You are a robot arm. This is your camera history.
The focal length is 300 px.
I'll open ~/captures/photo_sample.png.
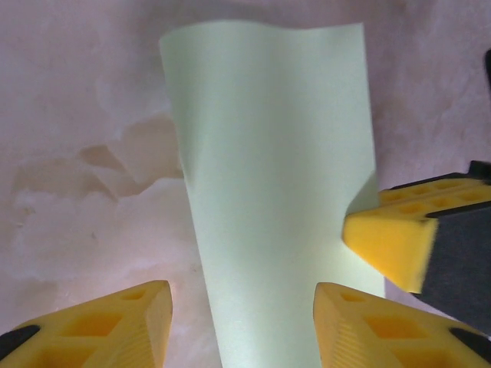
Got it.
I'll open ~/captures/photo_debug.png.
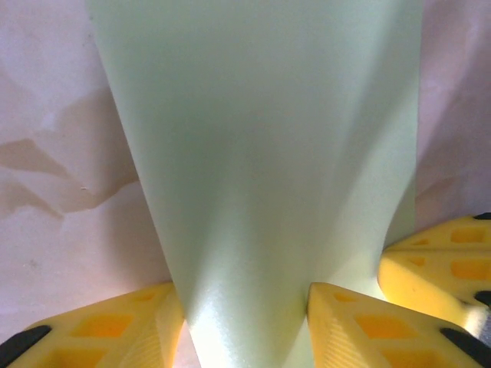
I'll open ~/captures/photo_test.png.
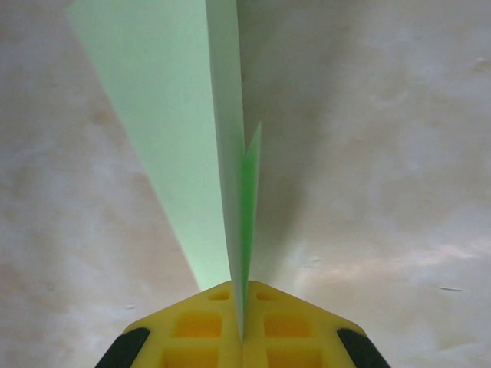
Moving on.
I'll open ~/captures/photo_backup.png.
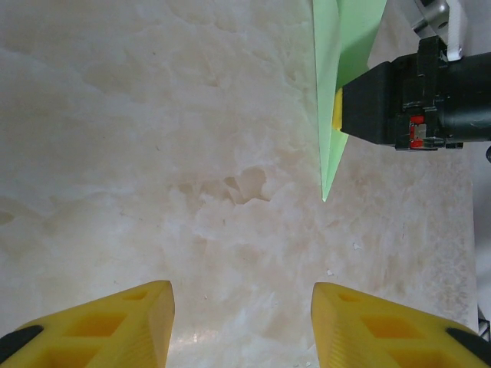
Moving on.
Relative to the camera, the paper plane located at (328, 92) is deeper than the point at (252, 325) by 4.0 cm.
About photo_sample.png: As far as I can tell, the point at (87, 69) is 10.0 cm from the camera.
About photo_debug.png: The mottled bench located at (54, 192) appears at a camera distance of 7.3 cm.
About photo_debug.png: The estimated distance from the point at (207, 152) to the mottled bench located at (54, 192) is 3.9 cm.
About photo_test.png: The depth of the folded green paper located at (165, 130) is 13.8 cm.
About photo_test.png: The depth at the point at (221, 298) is 8.0 cm.
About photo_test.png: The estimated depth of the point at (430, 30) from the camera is 10.2 cm.
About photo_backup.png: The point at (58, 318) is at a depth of 6.8 cm.
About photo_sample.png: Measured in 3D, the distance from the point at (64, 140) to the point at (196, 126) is 4.8 cm.
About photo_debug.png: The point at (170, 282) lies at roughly 8.9 cm from the camera.
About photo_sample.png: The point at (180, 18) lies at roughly 11.7 cm from the camera.
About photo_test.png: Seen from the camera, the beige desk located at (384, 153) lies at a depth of 11.4 cm.
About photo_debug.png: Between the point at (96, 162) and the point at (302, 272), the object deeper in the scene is the point at (302, 272).
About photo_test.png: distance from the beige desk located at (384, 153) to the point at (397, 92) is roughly 2.3 cm
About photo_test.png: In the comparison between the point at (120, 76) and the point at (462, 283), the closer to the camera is the point at (462, 283).
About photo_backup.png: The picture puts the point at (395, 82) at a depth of 21.6 cm.
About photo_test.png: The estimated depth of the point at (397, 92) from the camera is 10.8 cm.
